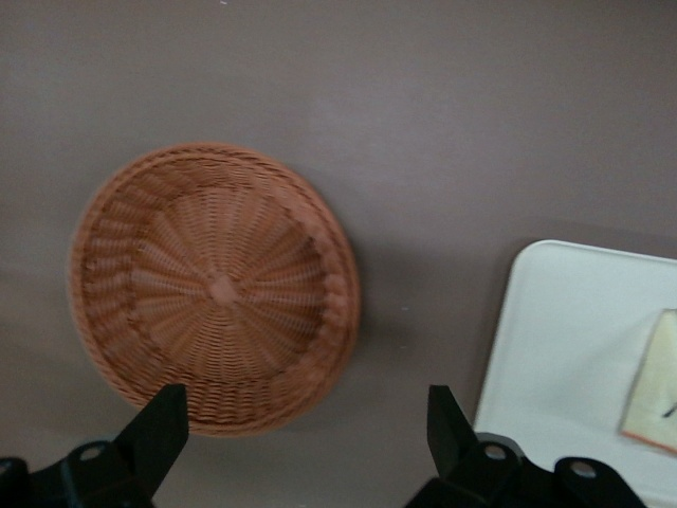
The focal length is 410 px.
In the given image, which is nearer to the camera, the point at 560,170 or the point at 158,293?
the point at 560,170

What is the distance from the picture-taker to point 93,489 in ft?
0.29

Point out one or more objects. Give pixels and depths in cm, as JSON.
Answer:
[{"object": "sandwich", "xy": [654, 383], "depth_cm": 42.0}, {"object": "basket", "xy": [217, 286], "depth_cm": 43.9}, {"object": "tray", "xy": [550, 349], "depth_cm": 42.4}]

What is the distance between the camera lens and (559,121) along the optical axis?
15.31 inches

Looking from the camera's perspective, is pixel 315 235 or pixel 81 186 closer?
pixel 315 235

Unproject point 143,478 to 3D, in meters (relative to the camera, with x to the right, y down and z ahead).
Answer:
(-0.056, 0.063, 0.116)

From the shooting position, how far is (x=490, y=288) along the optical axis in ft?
1.38

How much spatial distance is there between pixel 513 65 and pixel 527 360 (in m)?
0.29

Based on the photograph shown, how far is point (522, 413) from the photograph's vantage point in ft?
1.44

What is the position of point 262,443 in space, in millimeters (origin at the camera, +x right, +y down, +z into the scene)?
(-92, 216, 479)

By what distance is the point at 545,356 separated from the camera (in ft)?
1.40

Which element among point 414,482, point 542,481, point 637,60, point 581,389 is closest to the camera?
point 542,481

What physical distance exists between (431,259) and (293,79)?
0.747 ft

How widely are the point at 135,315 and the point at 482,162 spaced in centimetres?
40.2

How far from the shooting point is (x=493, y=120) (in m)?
0.40

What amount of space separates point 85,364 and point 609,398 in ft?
1.93

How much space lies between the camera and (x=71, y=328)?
478 mm

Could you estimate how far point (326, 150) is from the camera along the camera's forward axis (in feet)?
1.36
